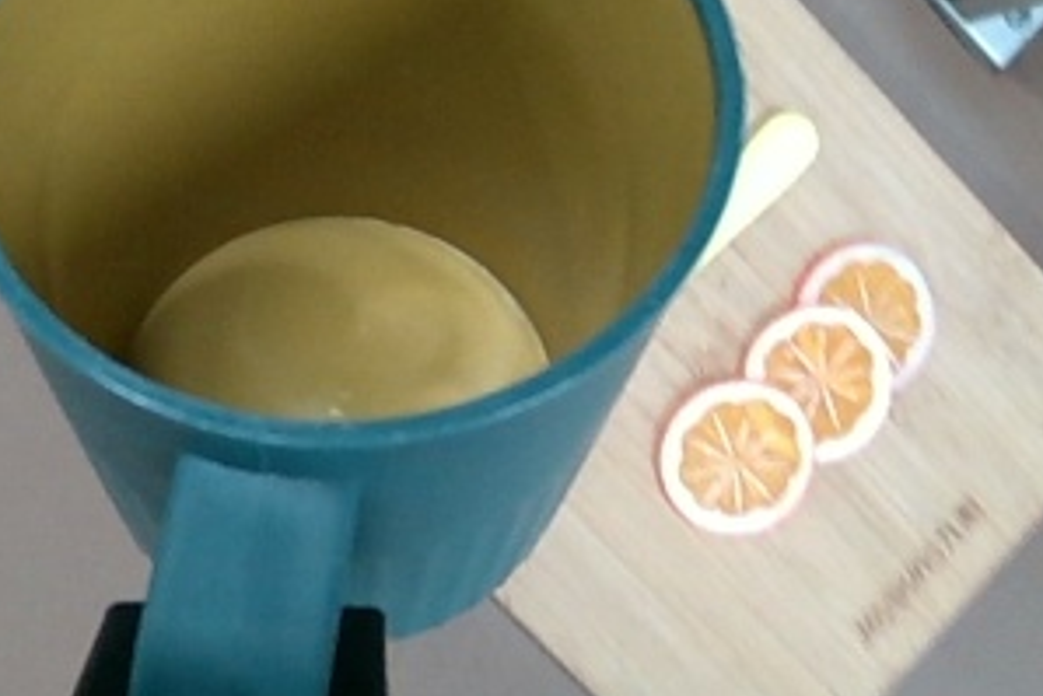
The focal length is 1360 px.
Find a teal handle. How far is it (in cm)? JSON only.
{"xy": [257, 543], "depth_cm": 12.5}
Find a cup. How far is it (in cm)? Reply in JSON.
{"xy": [320, 19], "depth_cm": 18.5}
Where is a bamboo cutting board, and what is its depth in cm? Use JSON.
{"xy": [740, 648], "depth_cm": 50.4}
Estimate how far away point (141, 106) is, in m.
0.184
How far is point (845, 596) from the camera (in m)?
0.511
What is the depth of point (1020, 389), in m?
0.523
